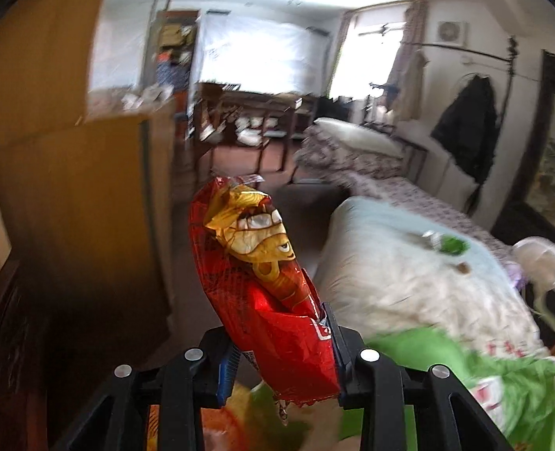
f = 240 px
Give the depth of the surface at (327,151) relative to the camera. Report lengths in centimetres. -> 158.4 centimetres from the camera.
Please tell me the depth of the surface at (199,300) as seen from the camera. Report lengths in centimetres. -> I'd say 88.3 centimetres.
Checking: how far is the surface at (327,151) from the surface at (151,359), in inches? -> Somewhere around 60.5 inches.
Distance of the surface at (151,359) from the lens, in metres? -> Close to 0.619 metres.
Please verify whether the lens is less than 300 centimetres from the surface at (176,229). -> yes
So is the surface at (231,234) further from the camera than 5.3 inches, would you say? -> no
